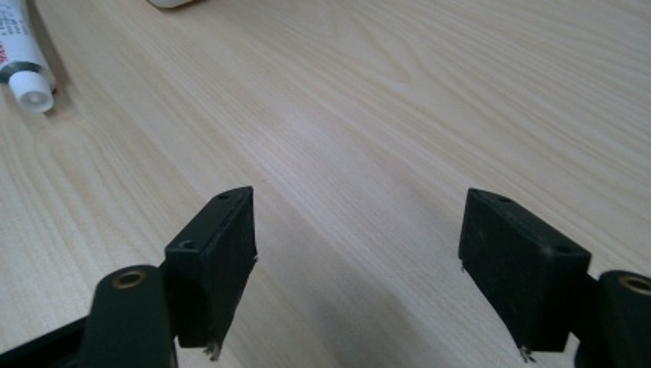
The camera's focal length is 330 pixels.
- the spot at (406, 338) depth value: 12.7 centimeters
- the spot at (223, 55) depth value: 20.1 centimeters
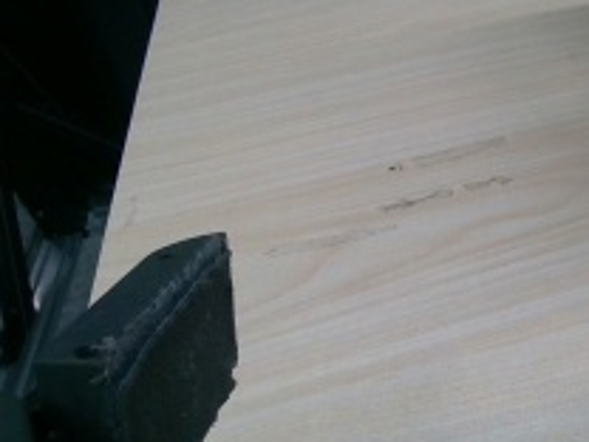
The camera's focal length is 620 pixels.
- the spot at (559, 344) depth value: 18.4 centimeters
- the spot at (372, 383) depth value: 19.5 centimeters
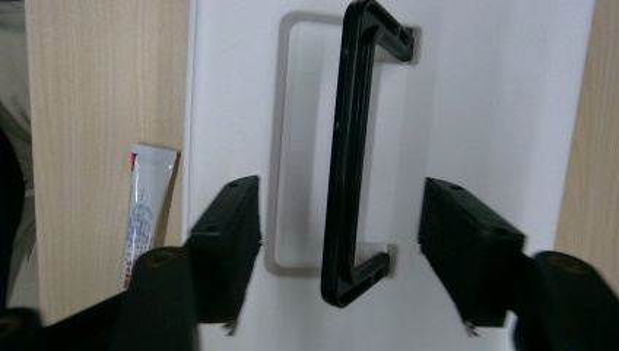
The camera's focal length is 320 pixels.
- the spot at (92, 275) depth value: 26.9 centimeters
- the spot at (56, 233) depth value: 26.0 centimeters
